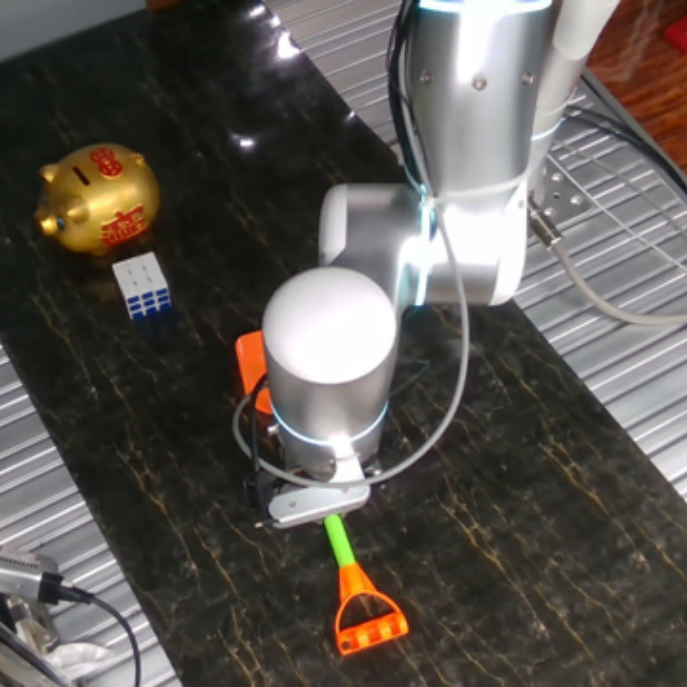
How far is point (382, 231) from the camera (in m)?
0.672
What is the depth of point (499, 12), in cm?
59.2
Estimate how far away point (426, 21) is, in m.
0.615
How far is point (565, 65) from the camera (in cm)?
97.9
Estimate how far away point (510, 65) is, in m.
0.613
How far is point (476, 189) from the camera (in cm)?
66.2
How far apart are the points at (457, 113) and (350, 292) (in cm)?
15.8
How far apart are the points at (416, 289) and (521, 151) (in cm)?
12.9
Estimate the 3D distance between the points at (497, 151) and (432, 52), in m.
0.087
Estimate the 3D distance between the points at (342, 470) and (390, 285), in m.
0.221
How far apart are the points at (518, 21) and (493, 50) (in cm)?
2.4
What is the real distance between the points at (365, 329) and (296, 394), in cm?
8.5
